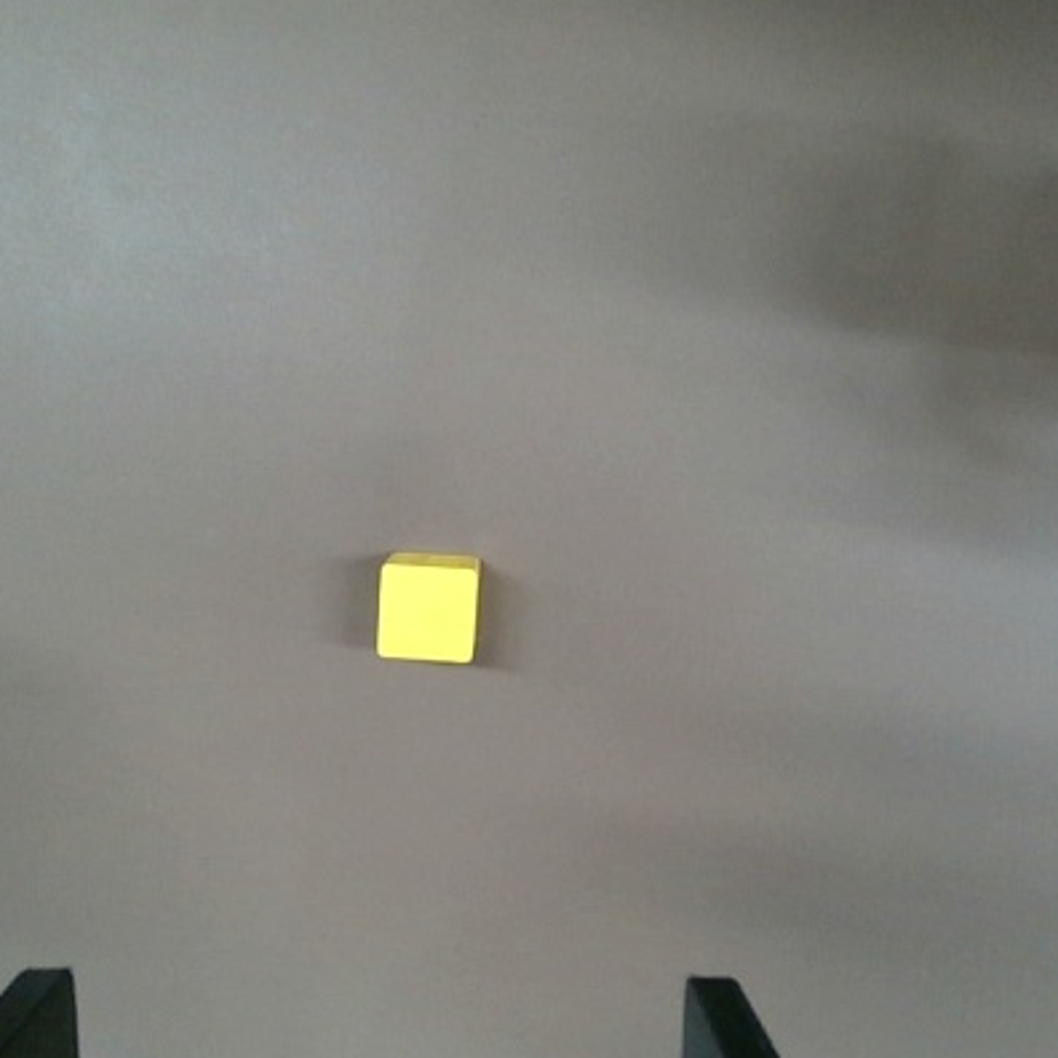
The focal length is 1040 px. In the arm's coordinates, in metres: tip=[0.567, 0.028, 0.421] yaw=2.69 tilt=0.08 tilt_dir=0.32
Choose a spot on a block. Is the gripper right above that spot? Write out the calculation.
Block: pixel (426, 607)
Spot straight below the gripper: (473, 616)
Gap right in the picture: about -0.025 m
Gap up in the picture: about 0.005 m
Picture right, in the arm's axes = (cos(yaw), sin(yaw)) = (cos(2.69), sin(2.69)) = (-0.900, 0.436)
Picture up, in the arm's axes = (-sin(yaw), cos(yaw)) = (-0.436, -0.900)
Move = gap right * picture right + gap up * picture up = -0.025 * (-0.900, 0.436) + 0.005 * (-0.436, -0.900) = (0.020, -0.015) m
Target = tip + move = (0.567, 0.028) + (0.020, -0.015) = (0.587, 0.013) m
Distance to move = sqrt(0.020^2 + (-0.015)^2) = 0.025 m
Lined up (within 0.02 m)? 0.025 >= 0.02, so no
